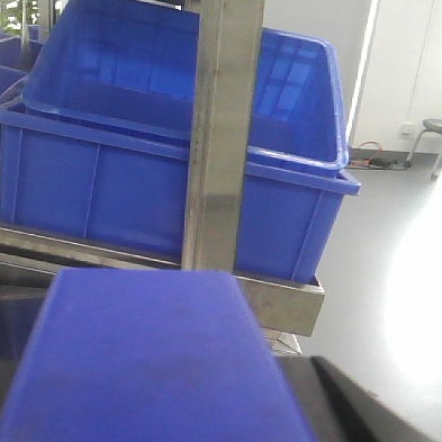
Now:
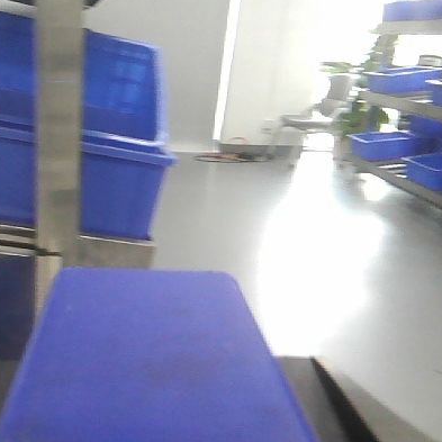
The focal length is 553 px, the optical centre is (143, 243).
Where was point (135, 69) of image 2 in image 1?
[298, 69]
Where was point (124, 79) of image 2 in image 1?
[283, 81]
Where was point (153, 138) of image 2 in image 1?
[331, 159]
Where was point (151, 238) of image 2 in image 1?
[317, 282]
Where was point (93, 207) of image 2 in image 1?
[249, 239]
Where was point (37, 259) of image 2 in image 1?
hidden
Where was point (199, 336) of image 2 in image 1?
moved
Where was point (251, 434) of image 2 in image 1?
on the gripper
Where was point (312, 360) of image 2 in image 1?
on the gripper
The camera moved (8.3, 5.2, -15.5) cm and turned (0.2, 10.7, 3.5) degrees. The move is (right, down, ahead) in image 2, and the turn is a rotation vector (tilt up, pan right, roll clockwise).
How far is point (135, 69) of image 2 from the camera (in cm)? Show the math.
Same point in image 1: (298, 69)
Lens distortion: small
With the camera's turn undone = (298, 69) rotated by (-0.2, -10.7, -3.5) degrees = (181, 71)
Parallax in x = 181 - 135 = 46 px
Pixels from centre = 181 - 143 = 38 px
Depth = (focal length · move right - pixels from centre · move ahead) / parallax = (553 · 8.3 - 38 · (-15.5)) / 46 = (4589.9 - (-589)) / 46 = 5178.9 / 46 = 112.6 cm
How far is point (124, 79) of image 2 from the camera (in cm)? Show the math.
Same point in image 1: (283, 81)
Lens distortion: small
With the camera's turn undone = (283, 81) rotated by (-0.2, -10.7, -3.5) degrees = (167, 83)
Parallax in x = 167 - 124 = 43 px
Pixels from centre = 167 - 143 = 24 px
Depth = (focal length · move right - pixels from centre · move ahead) / parallax = (553 · 8.3 - 24 · (-15.5)) / 43 = (4589.9 - (-372)) / 43 = 4961.9 / 43 = 115.4 cm
